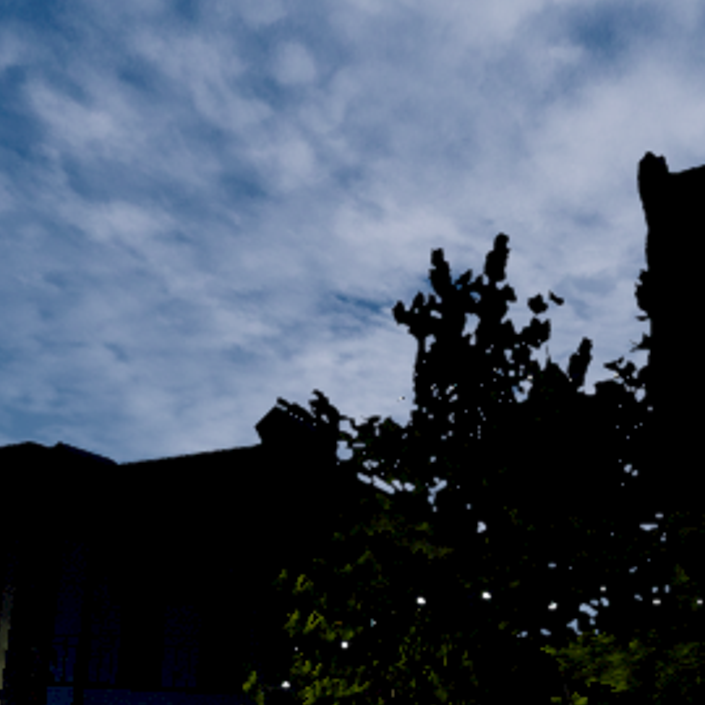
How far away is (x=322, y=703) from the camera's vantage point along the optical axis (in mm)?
5387

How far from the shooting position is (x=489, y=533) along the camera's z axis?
5926 millimetres

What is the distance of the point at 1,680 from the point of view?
15.2 metres

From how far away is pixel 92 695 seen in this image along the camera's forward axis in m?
13.9

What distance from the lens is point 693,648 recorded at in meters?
5.77

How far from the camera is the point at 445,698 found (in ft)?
20.5
